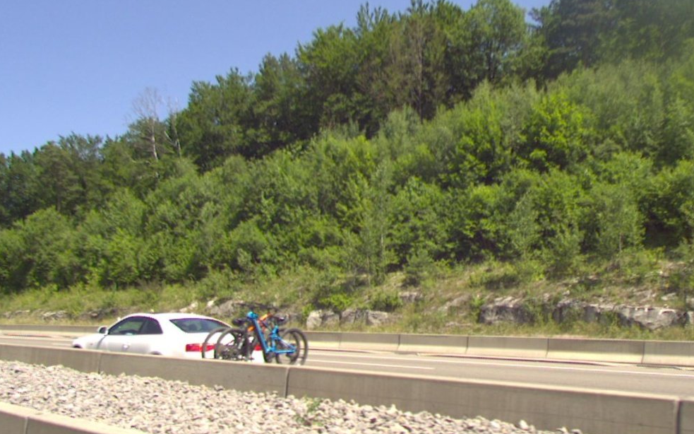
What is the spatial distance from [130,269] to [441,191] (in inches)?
1195

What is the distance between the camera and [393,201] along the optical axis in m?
44.6

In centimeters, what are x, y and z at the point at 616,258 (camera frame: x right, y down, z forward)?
(1193, 178, 3073)

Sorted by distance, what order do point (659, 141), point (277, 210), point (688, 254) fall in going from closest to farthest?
point (688, 254), point (659, 141), point (277, 210)

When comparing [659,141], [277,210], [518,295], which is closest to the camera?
[518,295]

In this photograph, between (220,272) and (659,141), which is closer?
(659,141)

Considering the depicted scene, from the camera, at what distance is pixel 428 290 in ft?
121

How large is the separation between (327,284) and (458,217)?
28.1ft

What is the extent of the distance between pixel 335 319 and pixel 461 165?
12.7m

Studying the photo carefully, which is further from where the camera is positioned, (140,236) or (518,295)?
(140,236)

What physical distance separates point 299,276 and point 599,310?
22293 mm

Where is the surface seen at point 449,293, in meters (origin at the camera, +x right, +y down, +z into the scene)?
(5.37, 3.93, 36.65)

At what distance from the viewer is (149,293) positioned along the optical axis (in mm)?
54499

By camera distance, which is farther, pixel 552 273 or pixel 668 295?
pixel 552 273

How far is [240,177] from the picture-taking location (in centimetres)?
6256

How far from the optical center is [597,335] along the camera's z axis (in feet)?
94.7

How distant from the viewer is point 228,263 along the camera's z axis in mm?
53710

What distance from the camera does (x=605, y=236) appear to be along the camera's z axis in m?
35.2

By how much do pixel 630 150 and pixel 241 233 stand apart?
28.9m

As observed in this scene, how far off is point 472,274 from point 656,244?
31.4ft

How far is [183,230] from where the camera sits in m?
60.6

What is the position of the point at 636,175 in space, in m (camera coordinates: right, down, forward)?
(14.84, -2.04, 36.04)

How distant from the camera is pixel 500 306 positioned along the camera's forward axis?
1297 inches
